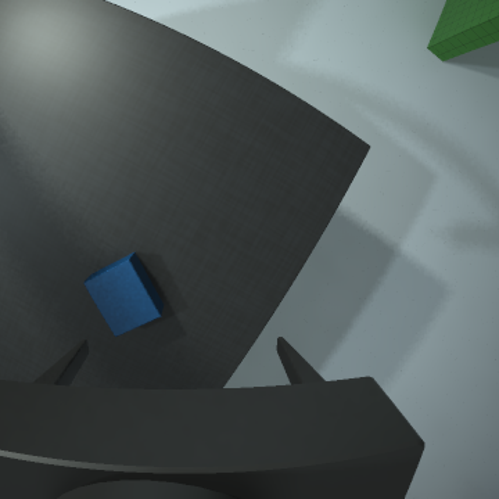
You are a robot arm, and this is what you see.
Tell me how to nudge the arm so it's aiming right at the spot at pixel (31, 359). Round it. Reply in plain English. The in-plane displacement between the gripper axis and the spot at pixel (31, 359) amounts to 9 inches left and 6 inches down.
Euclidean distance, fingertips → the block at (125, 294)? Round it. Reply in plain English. From the fingertips, the distance to the block at (125, 294) comes to 10 inches.
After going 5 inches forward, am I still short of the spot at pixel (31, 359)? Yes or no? Yes.
